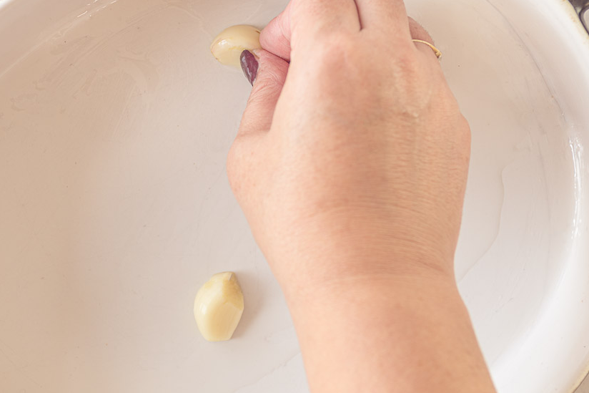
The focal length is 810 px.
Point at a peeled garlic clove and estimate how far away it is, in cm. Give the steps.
Position in the image: (219, 307)
Opposite edges: (211, 340), (225, 273)
Apparent size = sqrt((225 - 211)**2 + (340 - 273)**2) = 68 px
Physical size ~ 2.7 cm
Distance = focal length * physical size / apparent size = 810 * 2.7 / 68 = 32.2 cm
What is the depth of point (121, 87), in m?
0.315
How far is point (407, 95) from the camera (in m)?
0.246
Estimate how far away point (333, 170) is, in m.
0.236
